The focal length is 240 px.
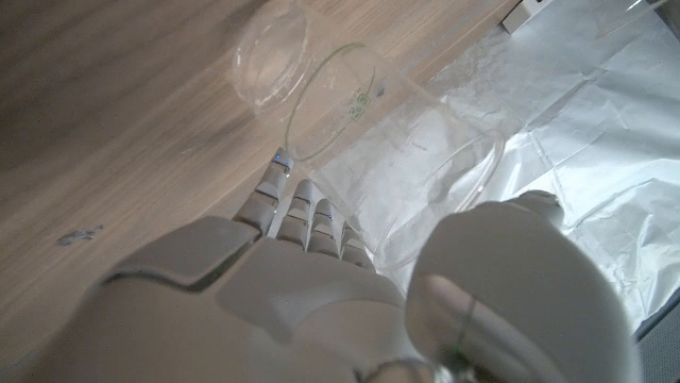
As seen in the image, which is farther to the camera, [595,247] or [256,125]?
[595,247]

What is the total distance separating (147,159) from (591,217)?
0.945 metres

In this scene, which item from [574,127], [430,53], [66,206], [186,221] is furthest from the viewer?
[574,127]

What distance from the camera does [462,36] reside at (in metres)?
0.499

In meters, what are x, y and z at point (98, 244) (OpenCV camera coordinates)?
(-0.202, 0.034, 0.194)

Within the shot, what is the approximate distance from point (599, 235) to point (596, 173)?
0.160 metres

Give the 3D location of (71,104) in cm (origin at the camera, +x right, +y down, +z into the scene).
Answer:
(-11.1, -3.6, 9.6)

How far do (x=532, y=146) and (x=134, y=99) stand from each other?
2.512 feet

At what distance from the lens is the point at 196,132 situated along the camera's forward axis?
0.163m

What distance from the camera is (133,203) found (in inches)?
7.12

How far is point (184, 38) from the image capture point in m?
0.105

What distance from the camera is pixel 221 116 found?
0.548 ft

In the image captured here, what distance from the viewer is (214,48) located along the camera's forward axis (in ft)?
0.390

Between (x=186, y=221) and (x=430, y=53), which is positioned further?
(x=430, y=53)

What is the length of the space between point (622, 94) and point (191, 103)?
997 millimetres

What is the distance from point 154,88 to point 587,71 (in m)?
0.957

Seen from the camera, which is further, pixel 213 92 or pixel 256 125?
pixel 256 125

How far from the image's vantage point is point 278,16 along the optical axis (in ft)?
0.383

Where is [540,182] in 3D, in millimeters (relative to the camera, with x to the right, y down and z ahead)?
(511, -42, 616)

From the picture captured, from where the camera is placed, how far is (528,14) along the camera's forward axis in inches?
24.38

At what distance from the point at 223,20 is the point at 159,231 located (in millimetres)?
231

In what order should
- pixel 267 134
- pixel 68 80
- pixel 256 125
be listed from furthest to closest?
1. pixel 267 134
2. pixel 256 125
3. pixel 68 80

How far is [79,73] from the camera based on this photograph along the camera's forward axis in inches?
3.52
